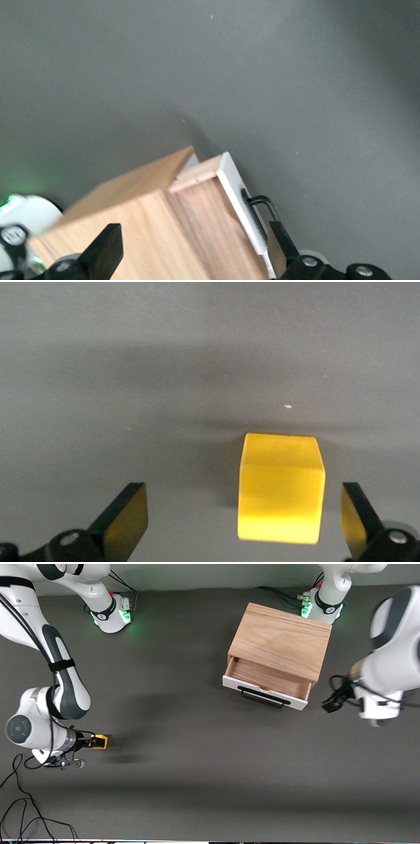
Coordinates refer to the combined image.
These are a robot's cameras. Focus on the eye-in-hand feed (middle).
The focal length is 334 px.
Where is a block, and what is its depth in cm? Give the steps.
Location: (280, 488)
Opposite edges: (277, 542), (285, 434)
Size in pixels = sqrt((285 - 277)^2 + (542 - 434)^2) = 108 px
True size: about 6.9 cm
Depth = focal length * true size / size in pixels = 334 * 6.9 / 108 = 21.3 cm
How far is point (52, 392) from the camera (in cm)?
23.8
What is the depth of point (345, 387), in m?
0.23
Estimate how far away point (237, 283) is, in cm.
21.9
